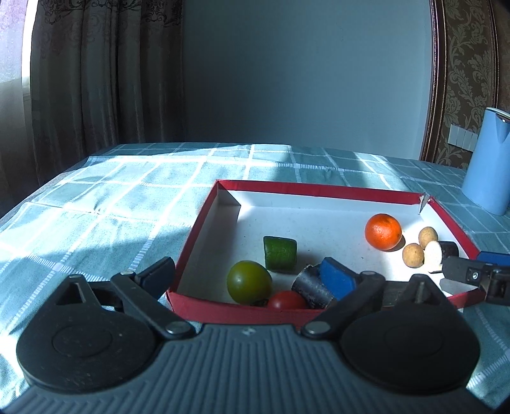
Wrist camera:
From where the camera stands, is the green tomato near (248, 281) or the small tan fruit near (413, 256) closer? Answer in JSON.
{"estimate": "green tomato"}
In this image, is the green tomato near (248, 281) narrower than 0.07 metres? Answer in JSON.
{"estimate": true}
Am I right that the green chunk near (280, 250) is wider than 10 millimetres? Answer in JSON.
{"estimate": true}
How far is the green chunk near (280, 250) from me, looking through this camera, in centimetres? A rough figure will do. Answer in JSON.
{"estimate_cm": 20}
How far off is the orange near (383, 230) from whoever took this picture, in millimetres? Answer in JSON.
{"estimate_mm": 223}
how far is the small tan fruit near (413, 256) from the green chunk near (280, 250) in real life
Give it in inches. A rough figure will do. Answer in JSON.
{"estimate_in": 6}
